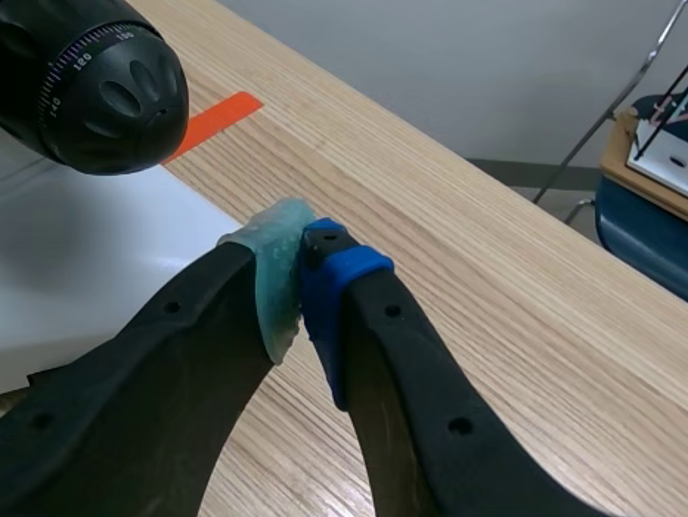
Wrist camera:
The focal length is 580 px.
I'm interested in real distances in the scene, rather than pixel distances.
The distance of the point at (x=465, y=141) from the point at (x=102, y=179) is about 1.182 m.
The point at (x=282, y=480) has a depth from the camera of 0.240 m.
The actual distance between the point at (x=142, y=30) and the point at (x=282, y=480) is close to 0.177 m.
